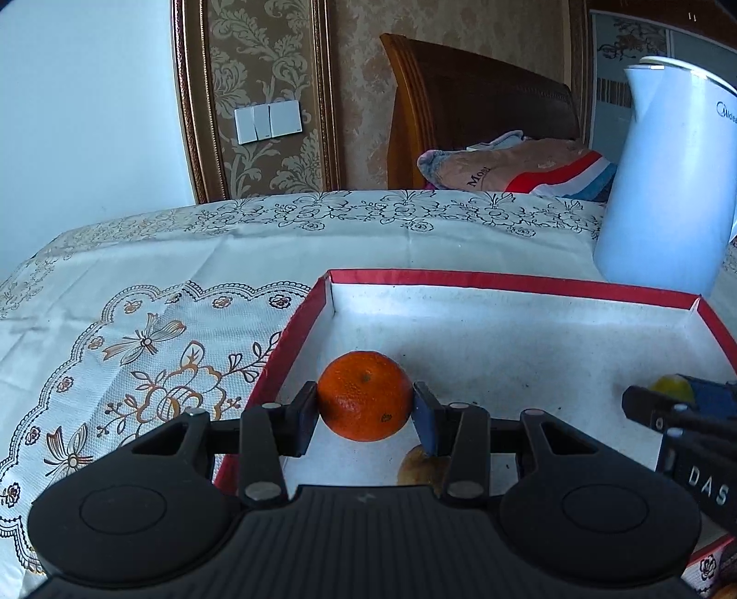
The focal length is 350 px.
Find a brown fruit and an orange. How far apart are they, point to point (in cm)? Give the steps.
Brown fruit: at (421, 467), depth: about 12.6 cm
Orange: at (365, 395), depth: about 13.4 cm
Offset in the image plane: about 3.7 cm
Depth offset = 13.4 - 12.6 = 0.8 cm
Straight-line distance = sqrt(offset in the image plane^2 + depth offset^2) = sqrt(3.7^2 + 0.8^2) = 3.8 cm
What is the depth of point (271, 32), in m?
0.625
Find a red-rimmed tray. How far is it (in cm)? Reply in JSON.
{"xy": [506, 279], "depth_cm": 22.0}
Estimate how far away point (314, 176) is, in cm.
90.7
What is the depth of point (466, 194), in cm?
46.7
